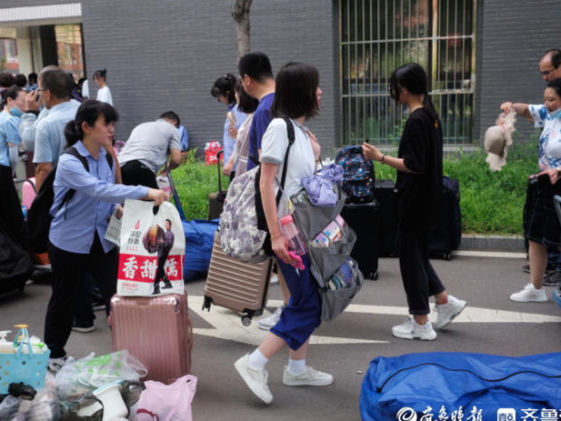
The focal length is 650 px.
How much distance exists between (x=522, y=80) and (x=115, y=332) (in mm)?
9697

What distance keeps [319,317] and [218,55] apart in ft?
32.8

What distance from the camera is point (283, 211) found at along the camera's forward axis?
3.58 metres

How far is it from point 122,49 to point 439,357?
11568mm

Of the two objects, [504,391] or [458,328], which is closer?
[504,391]

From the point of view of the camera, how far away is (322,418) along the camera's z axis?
3616mm

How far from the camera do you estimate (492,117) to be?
1161 centimetres

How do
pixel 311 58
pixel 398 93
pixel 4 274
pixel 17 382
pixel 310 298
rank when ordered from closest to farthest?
pixel 17 382 < pixel 310 298 < pixel 398 93 < pixel 4 274 < pixel 311 58

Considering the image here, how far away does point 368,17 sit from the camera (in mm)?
11985

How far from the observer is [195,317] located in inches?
212

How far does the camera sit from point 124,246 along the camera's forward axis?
145 inches

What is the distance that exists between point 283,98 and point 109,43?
10.9 meters

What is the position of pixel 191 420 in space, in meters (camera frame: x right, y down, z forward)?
(-0.45, 1.06, 3.26)

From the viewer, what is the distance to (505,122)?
5.76m

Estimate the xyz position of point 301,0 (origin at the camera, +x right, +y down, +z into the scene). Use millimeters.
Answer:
(388, -3908, 12132)

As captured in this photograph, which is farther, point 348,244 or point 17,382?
point 348,244

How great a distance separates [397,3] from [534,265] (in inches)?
298

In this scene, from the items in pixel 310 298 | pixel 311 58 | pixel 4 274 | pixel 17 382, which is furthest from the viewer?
pixel 311 58

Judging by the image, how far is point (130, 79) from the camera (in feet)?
44.6

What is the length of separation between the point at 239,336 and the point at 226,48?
8.92m

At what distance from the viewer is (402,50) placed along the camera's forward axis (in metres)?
11.9

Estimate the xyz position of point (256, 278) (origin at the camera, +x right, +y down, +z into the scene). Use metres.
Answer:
(-0.18, 0.52, 4.93)
